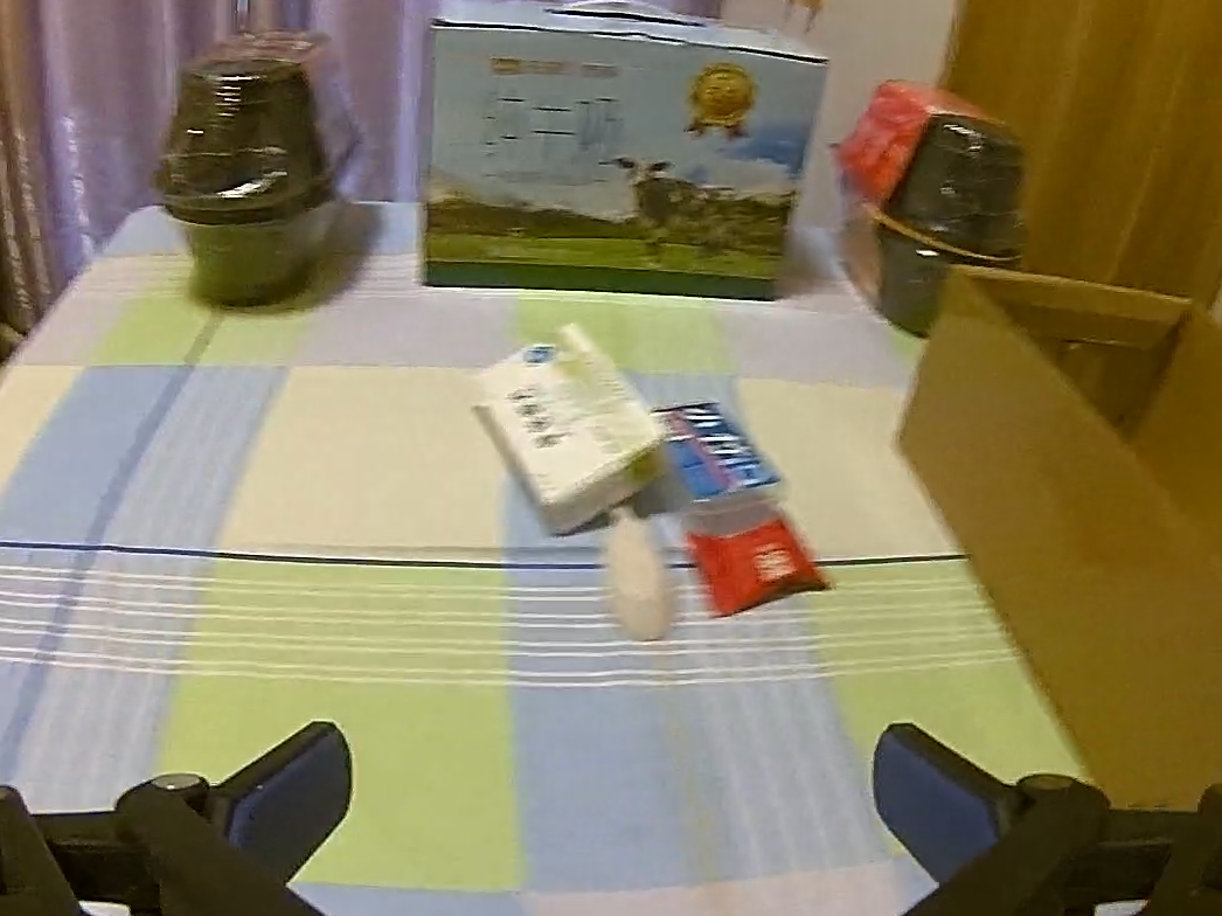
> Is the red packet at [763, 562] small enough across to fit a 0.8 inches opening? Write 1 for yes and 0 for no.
0
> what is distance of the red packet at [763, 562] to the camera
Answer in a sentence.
The red packet at [763, 562] sits about 16.3 inches away.
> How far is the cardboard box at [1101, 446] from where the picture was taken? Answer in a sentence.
It's roughly 13.2 inches from the lens.
